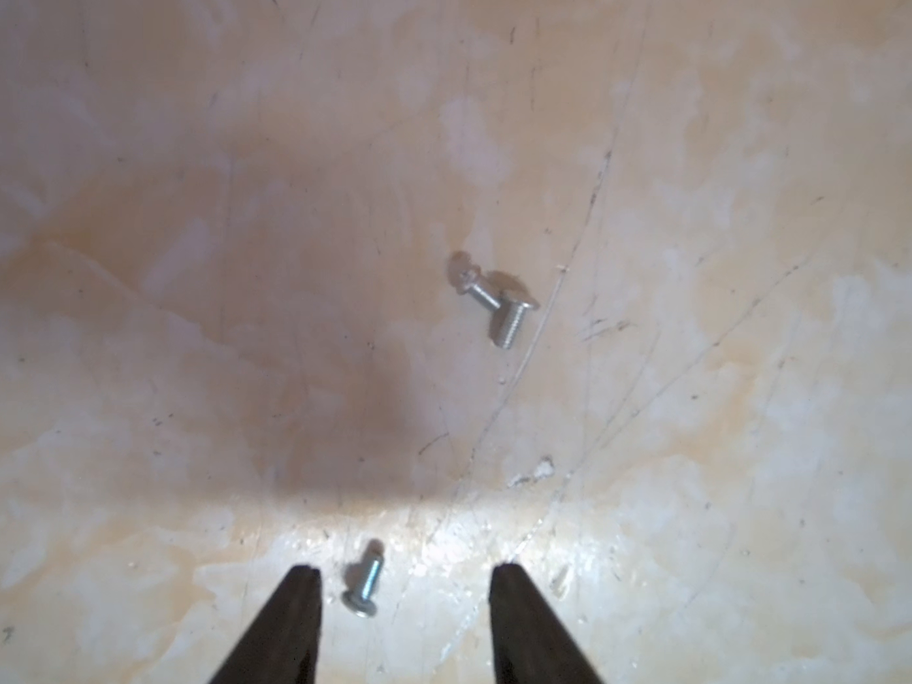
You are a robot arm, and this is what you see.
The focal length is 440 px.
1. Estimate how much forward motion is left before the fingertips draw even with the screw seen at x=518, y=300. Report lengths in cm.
5.6 cm.
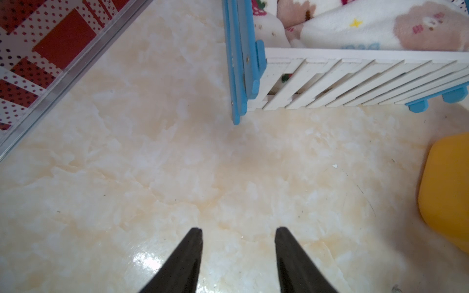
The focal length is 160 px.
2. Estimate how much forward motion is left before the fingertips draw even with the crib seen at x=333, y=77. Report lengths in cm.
10.1 cm.
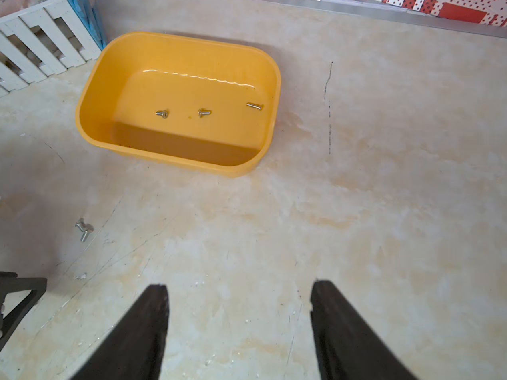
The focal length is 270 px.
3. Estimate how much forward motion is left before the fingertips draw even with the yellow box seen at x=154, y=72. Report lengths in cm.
36.6 cm.
